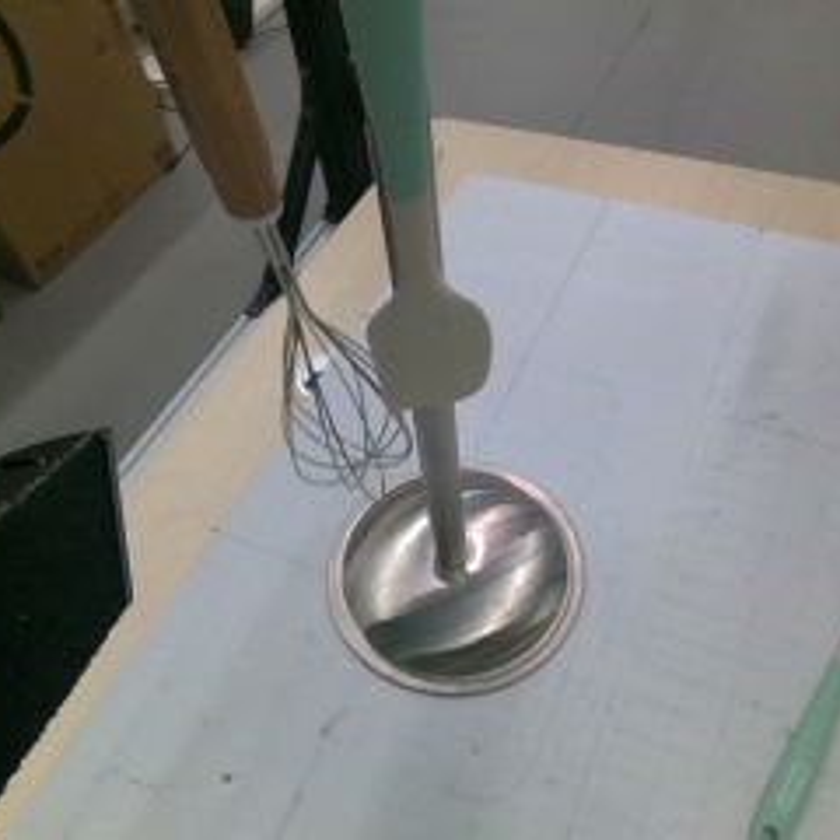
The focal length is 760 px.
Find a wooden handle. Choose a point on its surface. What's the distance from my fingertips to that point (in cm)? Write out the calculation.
Where the fingertips would meet: pixel (478, 470), depth ≈ 11.4 cm
Wooden handle: pixel (204, 61), depth ≈ 17.5 cm
Forward = object depth − fingertip depth = 17.5 − 11.4 = 6.1 cm
Right of the fingertips ≈ -5.8 cm
Down from the fingertips ≈ -9.0 cm
Distance = √(forward² + right² + down²) = √(6.1² + (-5.8)² + (-9.0)²) = 12.3 cm
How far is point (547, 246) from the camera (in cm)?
60.6
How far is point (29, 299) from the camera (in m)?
1.618
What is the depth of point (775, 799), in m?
0.349
